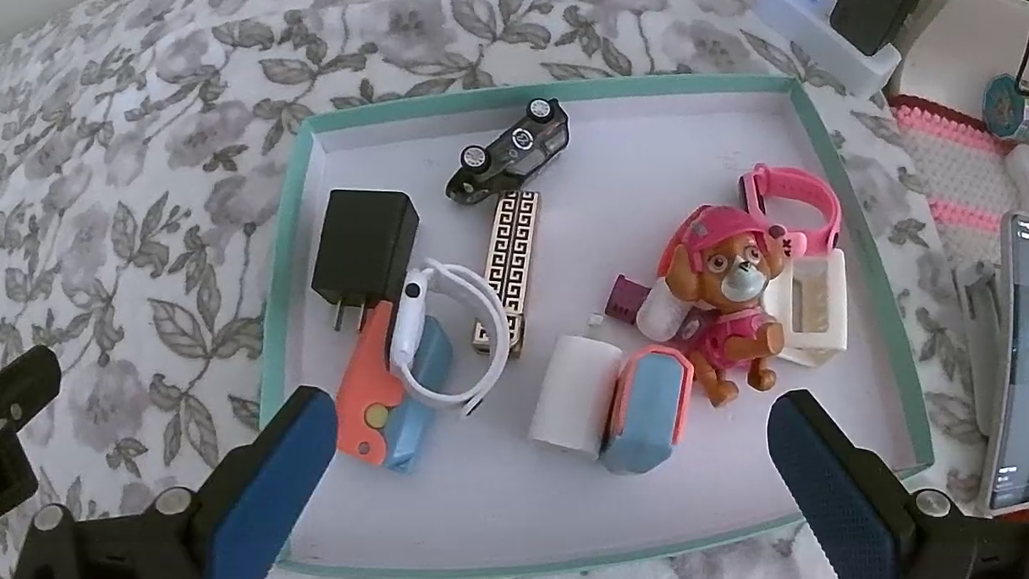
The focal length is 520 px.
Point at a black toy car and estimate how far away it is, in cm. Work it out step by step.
Position in the image: (498, 167)
Opposite edges: (450, 198), (566, 115)
Size in the image = √((566 - 450)² + (198 - 115)²) = 143 px
Physical size ≈ 7.3 cm
Distance = focal length × physical size / size in the image = 520 × 7.3 / 143 = 26.5 cm
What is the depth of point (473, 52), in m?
0.330
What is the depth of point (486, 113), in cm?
28.3
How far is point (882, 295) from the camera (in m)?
0.220
